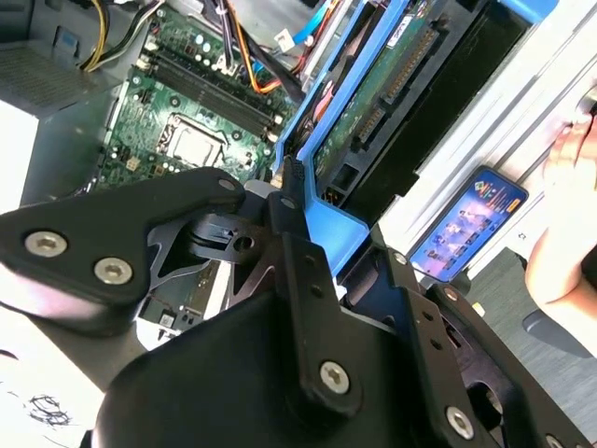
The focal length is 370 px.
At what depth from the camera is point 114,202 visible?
81 millimetres

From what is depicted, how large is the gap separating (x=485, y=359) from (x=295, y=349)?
0.201 ft

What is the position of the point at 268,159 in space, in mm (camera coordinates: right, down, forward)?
(-34, -73, 432)

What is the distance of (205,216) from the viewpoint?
0.100 metres

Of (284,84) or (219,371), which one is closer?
(219,371)

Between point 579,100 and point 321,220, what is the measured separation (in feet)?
1.458

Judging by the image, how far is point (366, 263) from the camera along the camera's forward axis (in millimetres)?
130

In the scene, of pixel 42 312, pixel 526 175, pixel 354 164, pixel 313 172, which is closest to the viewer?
pixel 42 312

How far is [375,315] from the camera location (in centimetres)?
10.8

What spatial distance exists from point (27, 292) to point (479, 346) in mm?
105

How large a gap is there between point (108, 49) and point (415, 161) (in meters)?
0.376

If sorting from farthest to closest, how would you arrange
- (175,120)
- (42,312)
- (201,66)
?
(175,120), (201,66), (42,312)

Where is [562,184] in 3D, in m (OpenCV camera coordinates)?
(0.312, -0.044, 0.431)

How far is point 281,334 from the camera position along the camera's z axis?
0.073 meters

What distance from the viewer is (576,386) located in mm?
1930

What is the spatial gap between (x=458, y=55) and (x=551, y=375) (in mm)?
2370

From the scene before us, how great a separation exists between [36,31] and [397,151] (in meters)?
0.429

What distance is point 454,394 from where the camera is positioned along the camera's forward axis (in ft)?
0.238

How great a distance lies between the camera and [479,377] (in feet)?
0.319

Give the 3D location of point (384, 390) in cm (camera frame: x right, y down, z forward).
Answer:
(1.7, 3.4, 7.3)

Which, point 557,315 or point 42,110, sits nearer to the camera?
point 42,110

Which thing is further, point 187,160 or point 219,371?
point 187,160

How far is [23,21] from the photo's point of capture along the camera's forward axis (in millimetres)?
363
